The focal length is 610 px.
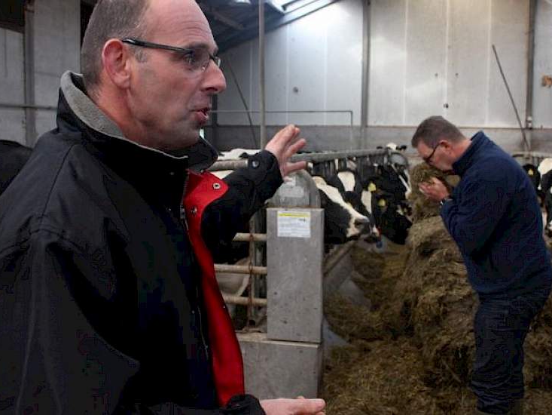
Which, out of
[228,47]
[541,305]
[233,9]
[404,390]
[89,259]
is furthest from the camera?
[228,47]

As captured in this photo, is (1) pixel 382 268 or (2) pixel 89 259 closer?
(2) pixel 89 259

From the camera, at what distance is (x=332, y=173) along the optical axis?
7150 mm

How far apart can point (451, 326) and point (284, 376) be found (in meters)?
1.19

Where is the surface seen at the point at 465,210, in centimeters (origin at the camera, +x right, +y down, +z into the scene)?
(99, 2, 318)

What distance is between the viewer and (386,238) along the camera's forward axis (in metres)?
8.45

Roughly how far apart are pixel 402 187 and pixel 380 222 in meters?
0.89

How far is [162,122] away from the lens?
1.23m

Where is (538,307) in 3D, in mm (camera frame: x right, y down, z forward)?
(1377, 523, 3163)

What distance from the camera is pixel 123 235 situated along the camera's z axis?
103 cm

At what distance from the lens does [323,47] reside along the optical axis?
16.2m

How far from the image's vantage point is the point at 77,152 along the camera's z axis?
42.9 inches

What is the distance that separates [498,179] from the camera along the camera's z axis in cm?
311

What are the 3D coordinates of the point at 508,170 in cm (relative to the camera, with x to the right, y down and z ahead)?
(121, -19, 314)

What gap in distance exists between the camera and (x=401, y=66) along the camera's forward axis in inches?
616

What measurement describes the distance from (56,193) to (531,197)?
109 inches

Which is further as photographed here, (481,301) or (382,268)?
(382,268)

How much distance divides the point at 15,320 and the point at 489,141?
295cm

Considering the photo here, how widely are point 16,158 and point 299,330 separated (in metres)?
3.01

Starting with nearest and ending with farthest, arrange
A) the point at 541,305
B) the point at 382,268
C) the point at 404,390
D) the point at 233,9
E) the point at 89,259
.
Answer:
the point at 89,259, the point at 541,305, the point at 404,390, the point at 382,268, the point at 233,9

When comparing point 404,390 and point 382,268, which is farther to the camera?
point 382,268

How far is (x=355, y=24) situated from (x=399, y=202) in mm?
9446

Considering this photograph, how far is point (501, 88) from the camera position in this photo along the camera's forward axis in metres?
15.0
